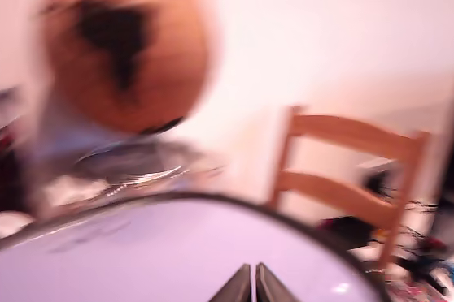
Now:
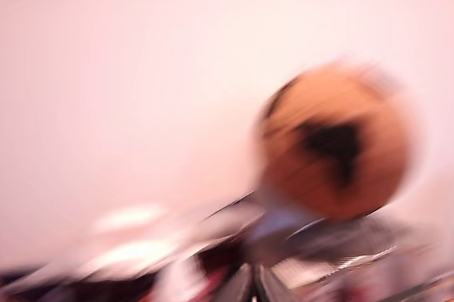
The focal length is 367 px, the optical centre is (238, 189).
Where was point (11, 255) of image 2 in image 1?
out of view
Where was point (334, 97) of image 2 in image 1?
out of view
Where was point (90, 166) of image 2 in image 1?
out of view
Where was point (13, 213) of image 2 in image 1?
out of view
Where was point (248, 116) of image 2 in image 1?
out of view
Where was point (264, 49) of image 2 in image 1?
out of view
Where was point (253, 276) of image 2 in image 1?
on the gripper
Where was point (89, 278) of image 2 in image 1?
out of view
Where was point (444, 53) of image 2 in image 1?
out of view
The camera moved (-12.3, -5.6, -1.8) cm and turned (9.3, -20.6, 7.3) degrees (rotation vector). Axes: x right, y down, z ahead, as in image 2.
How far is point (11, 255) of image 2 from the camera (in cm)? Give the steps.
Match in image 1: out of view, so can't triangulate
Estimated depth ≈ 56.7 cm
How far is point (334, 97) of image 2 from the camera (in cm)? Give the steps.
Match in image 1: out of view, so can't triangulate
Estimated depth ≈ 50.0 cm
